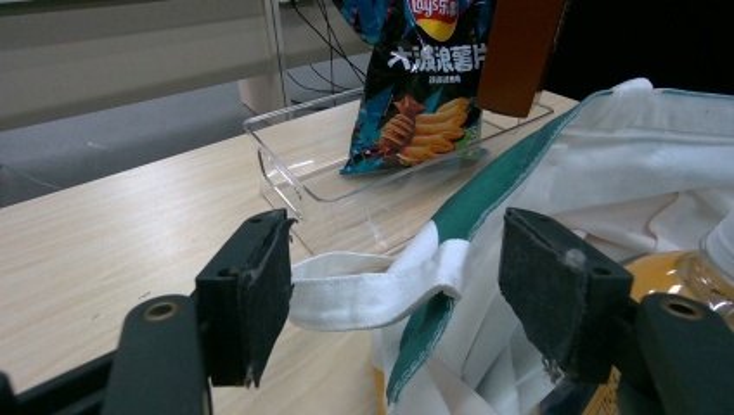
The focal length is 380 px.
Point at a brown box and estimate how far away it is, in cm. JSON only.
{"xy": [528, 19], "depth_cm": 29.2}
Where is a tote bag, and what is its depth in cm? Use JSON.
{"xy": [622, 168], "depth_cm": 25.1}
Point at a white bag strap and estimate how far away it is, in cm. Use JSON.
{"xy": [347, 298], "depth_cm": 16.4}
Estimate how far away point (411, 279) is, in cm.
15.0
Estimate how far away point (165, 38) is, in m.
1.296
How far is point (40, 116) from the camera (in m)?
1.196
